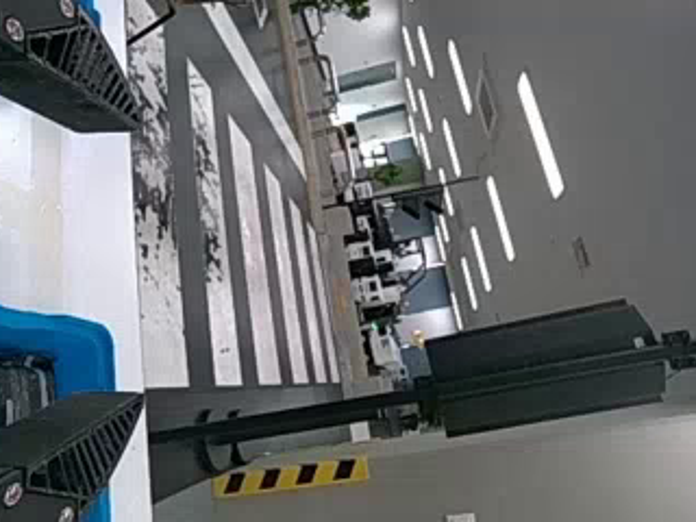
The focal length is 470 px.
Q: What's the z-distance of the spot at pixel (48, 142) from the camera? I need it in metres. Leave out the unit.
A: 0.55
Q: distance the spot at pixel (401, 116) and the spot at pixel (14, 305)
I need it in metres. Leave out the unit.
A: 8.04
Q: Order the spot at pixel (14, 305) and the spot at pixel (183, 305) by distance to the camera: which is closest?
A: spot at pixel (14, 305)
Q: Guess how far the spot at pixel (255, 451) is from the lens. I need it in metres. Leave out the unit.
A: 2.93
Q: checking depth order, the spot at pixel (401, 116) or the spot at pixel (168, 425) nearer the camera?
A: spot at pixel (168, 425)
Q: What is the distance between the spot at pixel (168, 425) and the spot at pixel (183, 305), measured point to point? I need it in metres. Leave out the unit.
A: 0.64
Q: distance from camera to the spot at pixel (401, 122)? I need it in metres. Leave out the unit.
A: 8.01
